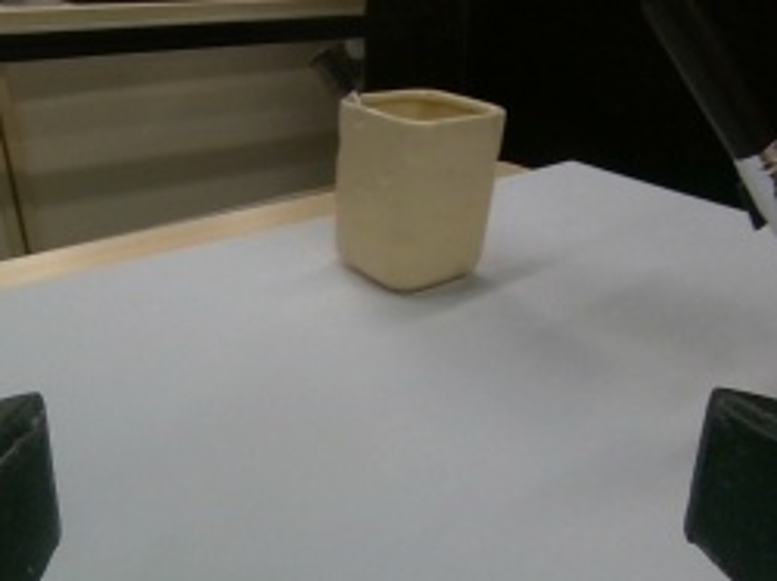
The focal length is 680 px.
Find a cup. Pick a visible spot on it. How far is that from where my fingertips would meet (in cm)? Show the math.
Where the fingertips would meet: pixel (363, 418), depth ≈ 11.4 cm
Cup: pixel (421, 135), depth ≈ 37.7 cm
Ahead = object depth - fingertip depth = 37.7 - 11.4 = 26.3 cm
Right of the fingertips ≈ 5.5 cm
Down from the fingertips ≈ -14.1 cm
Straight-line distance = √(ahead² + right² + down²) = √(26.3² + 5.5² + (-14.1)²) = 30.3 cm
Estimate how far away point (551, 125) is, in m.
1.193
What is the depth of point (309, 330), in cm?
39.6
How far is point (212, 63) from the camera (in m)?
1.576
